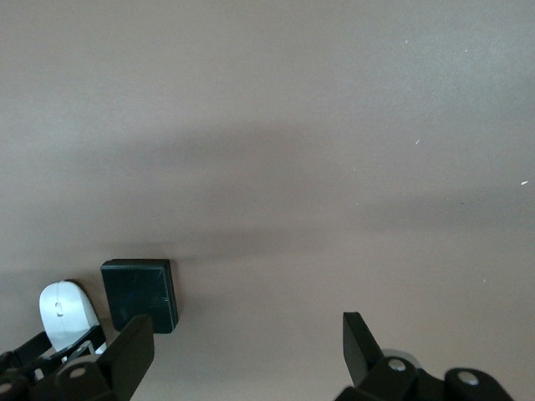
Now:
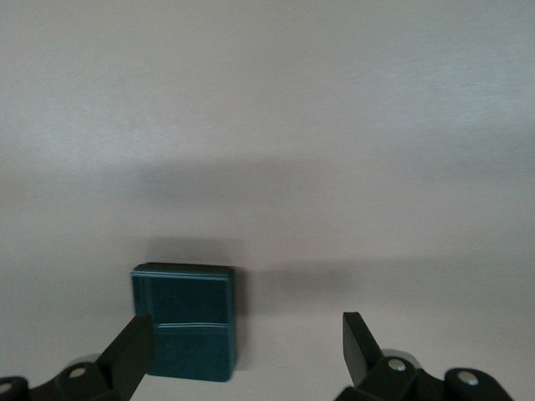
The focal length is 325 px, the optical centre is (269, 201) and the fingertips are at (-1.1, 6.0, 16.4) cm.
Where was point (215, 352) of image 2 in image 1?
[161, 315]
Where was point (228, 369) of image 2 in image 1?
[171, 325]
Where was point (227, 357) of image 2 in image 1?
[169, 318]
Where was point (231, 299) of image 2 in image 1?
[168, 281]
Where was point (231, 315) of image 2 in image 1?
[169, 291]
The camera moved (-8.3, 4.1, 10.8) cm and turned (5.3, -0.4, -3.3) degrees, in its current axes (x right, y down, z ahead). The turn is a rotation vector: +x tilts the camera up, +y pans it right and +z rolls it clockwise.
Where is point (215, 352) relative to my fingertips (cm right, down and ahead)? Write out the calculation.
Same point in image 1: (161, 315)
Lens distortion: small
With the camera's turn undone = (161, 315) rotated by (-5.3, 0.4, 3.3) degrees = (152, 343)
Parallax in x = 152 - 215 = -63 px
Pixels from centre = 152 - 269 = -117 px
Depth = (focal length * move right - pixels from centre * move ahead) / parallax = (325 * (-8.3) - (-117) * 10.8) / (-63) = (-2697.5 - (-1263.6)) / (-63) = -1433.9 / (-63) = 22.8 cm
Right of the camera = (x - centre x) * depth / focal length = (215 - 269) * 22.8 / 325 = -3.8 cm
Down from the camera = (y - centre y) * depth / focal length = (352 - 201) * 22.8 / 325 = 10.6 cm
From the fingertips = (right, down, depth) - fingertips = (-3.8, 10.6, 22.8) - (-1.1, 6.0, 16.4) = (-2.7, 4.6, 6.4) cm
Would the fingertips close on that exact spot? no
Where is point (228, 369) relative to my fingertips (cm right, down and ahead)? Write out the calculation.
Same point in image 1: (171, 325)
Lens distortion: small
With the camera's turn undone = (171, 325) rotated by (-5.3, 0.4, 3.3) degrees = (161, 354)
Parallax in x = 161 - 228 = -67 px
Pixels from centre = 161 - 269 = -108 px
Depth = (focal length * move right - pixels from centre * move ahead) / parallax = (325 * (-8.3) - (-108) * 10.8) / (-67) = (-2697.5 - (-1166.4)) / (-67) = -1531.1 / (-67) = 22.9 cm
Right of the camera = (x - centre x) * depth / focal length = (228 - 269) * 22.9 / 325 = -2.9 cm
Down from the camera = (y - centre y) * depth / focal length = (369 - 201) * 22.9 / 325 = 11.8 cm
From the fingertips = (right, down, depth) - fingertips = (-2.9, 11.8, 22.9) - (-1.1, 6.0, 16.4) = (-1.8, 5.8, 6.5) cm
Would the fingertips close on that exact spot? no
